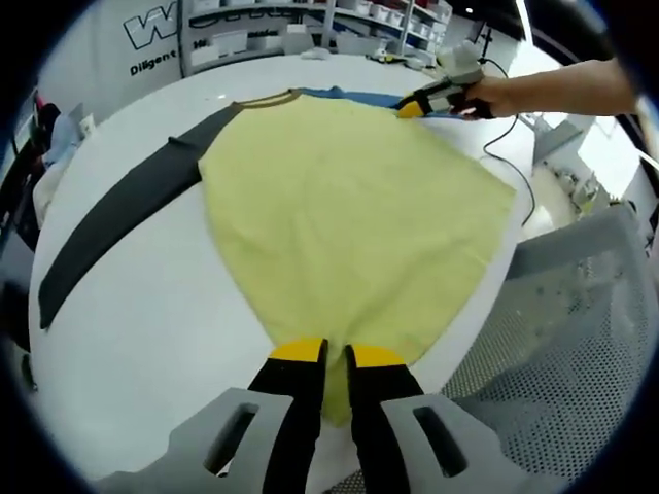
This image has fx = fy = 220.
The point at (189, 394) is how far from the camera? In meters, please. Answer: About 0.089 m
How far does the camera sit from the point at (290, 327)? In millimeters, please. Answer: About 125 mm
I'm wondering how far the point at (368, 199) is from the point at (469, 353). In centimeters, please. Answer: About 15.6 cm
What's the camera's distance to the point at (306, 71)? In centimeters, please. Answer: About 50.6 cm
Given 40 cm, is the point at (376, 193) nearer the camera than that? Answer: Yes
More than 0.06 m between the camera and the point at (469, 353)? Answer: Yes
